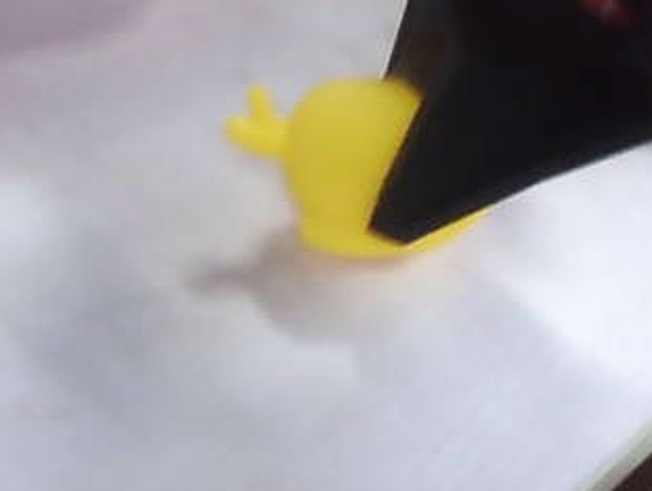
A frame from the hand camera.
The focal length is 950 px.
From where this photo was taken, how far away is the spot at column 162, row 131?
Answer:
around 26.5cm
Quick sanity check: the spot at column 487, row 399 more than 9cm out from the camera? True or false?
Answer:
true
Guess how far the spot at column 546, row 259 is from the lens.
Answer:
around 24.3cm
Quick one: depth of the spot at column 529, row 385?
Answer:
around 21.5cm
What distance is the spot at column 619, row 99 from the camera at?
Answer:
around 18.0cm
